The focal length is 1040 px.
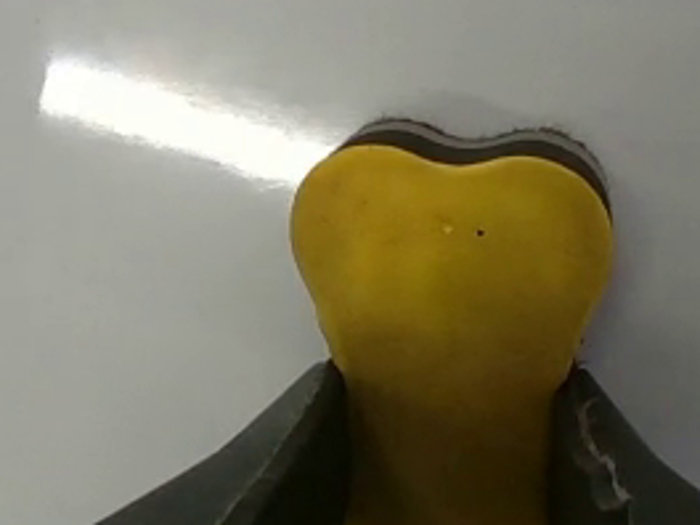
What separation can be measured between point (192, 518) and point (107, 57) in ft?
0.260

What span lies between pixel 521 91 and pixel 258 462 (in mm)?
63

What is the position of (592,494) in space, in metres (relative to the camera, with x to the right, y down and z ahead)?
(0.023, 0.022, 0.096)

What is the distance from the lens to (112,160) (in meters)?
0.158

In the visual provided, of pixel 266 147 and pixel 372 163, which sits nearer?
pixel 372 163

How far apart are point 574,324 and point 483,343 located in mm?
12

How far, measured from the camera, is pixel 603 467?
10.3 centimetres

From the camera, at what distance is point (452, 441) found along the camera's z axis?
13.4 cm

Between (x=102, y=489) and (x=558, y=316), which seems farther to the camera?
(x=102, y=489)

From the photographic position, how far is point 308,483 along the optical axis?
118 millimetres

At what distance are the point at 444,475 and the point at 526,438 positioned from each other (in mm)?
12

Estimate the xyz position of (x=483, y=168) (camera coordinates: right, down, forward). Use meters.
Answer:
(0.016, -0.011, 0.122)

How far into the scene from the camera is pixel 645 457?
0.348ft

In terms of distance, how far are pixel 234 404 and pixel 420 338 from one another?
0.051 metres

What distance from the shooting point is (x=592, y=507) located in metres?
0.094

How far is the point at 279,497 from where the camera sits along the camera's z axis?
104 millimetres

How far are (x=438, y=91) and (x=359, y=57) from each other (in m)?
0.012

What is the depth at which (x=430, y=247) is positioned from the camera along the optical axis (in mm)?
124

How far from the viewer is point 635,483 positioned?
98 millimetres

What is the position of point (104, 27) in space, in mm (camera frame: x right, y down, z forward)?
(-33, -32, 150)

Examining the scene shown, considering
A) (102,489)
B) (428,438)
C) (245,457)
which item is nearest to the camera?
(245,457)

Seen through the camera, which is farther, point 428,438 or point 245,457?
point 428,438

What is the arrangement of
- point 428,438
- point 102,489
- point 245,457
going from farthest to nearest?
1. point 102,489
2. point 428,438
3. point 245,457
